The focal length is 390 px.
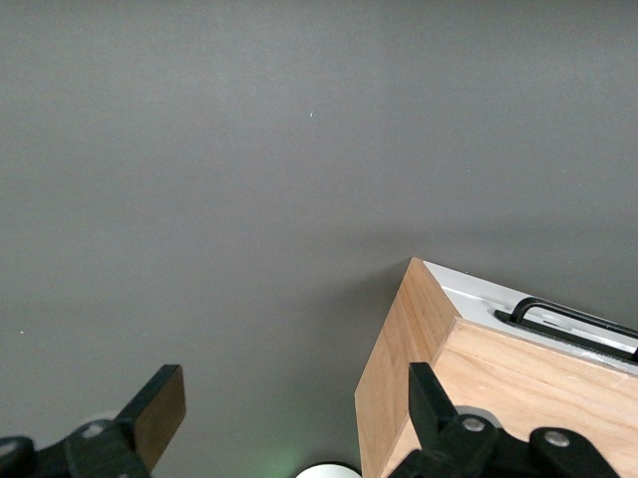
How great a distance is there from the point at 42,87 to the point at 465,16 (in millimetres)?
574

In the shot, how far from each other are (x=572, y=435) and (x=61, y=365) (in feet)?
2.486

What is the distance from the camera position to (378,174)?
21.63 inches

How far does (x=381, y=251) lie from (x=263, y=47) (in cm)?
32.6

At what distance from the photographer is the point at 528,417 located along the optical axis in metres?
0.402

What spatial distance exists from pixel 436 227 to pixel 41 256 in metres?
0.603

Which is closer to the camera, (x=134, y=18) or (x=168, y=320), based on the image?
(x=134, y=18)

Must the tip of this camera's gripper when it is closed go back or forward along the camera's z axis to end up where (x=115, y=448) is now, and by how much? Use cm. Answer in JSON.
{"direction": "back", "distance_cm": 6.7}

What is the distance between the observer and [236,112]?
1.738 feet

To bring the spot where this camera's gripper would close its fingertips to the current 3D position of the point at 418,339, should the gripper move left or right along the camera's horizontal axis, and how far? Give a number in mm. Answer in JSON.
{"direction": "right", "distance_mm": 123}

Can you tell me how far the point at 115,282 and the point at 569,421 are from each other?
629 millimetres

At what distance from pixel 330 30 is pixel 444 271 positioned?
0.358 meters

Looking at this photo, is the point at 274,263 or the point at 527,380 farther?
the point at 274,263

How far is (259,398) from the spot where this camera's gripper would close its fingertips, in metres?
0.537

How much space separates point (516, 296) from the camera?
0.536 meters

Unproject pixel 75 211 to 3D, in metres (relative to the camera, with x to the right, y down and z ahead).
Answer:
(-0.368, -0.047, 0.571)

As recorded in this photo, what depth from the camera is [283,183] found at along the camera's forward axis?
0.555 meters

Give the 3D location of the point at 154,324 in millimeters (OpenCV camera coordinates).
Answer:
(-270, 130, 619)

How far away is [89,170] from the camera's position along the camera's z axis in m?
0.554

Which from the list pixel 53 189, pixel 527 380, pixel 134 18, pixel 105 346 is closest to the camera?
pixel 527 380

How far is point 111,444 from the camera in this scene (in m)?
0.099

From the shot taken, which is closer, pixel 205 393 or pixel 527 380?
pixel 527 380

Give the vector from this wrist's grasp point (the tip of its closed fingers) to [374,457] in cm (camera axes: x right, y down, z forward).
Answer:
(7.4, 19.9, 30.2)

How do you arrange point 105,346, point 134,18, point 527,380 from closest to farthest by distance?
point 527,380 < point 134,18 < point 105,346

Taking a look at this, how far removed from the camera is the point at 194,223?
1.879 ft

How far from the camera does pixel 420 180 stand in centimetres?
55.1

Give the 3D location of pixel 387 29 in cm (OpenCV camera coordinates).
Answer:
(8.5, -27.9, 49.9)
